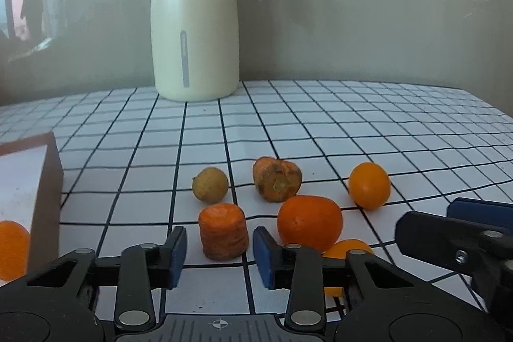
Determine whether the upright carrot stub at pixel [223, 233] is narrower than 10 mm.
Nope.
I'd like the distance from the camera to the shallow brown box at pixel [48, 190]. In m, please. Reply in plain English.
The shallow brown box at pixel [48, 190] has a depth from the camera of 0.186 m.
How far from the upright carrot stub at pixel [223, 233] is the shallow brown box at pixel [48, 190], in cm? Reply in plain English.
In the real scene, the shallow brown box at pixel [48, 190] and the upright carrot stub at pixel [223, 233] are separated by 13.0 cm, point to point.
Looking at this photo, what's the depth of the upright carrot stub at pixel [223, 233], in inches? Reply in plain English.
The distance from the camera to the upright carrot stub at pixel [223, 233] is 6.3 in.
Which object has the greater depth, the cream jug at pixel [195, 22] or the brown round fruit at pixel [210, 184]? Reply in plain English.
In terms of distance to the camera, between the cream jug at pixel [195, 22] and the brown round fruit at pixel [210, 184] the larger belongs to the cream jug.
